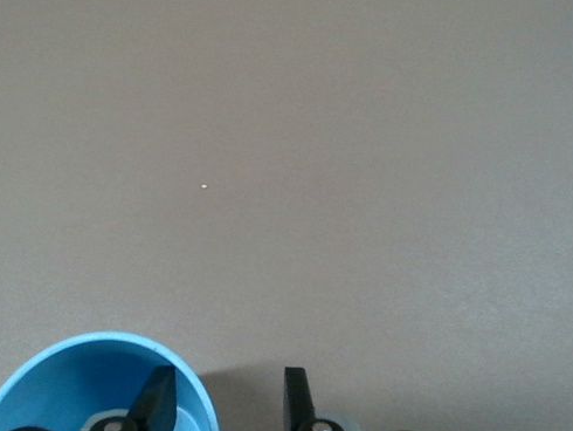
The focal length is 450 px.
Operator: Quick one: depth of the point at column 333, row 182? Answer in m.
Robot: 0.288 m.
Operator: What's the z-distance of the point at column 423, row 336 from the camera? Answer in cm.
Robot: 25.0 cm.
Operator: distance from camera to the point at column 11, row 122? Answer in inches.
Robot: 11.7 in.
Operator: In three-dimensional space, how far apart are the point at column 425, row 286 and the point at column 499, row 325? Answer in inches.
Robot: 1.8 in.
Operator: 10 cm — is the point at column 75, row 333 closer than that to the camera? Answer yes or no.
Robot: No.
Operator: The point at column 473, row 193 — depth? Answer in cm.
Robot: 28.8 cm.
